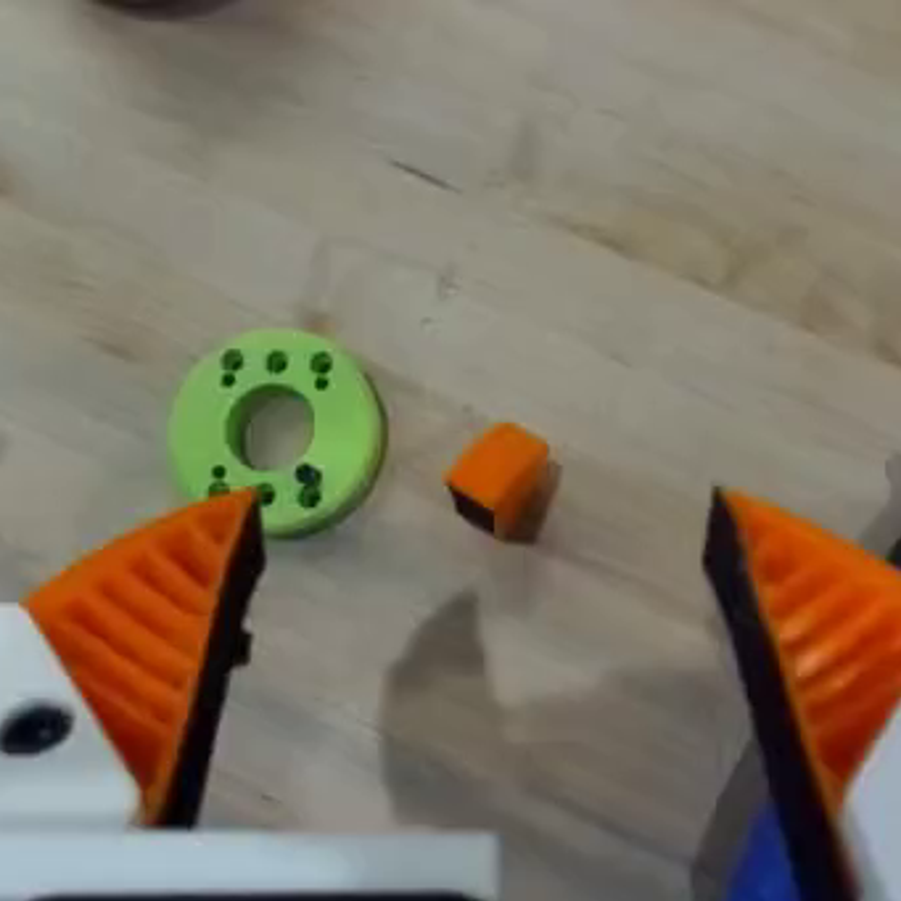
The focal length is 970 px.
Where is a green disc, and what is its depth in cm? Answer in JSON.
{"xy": [270, 360], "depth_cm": 41.6}
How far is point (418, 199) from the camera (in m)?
0.445
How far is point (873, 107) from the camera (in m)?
0.443
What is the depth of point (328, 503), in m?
0.397
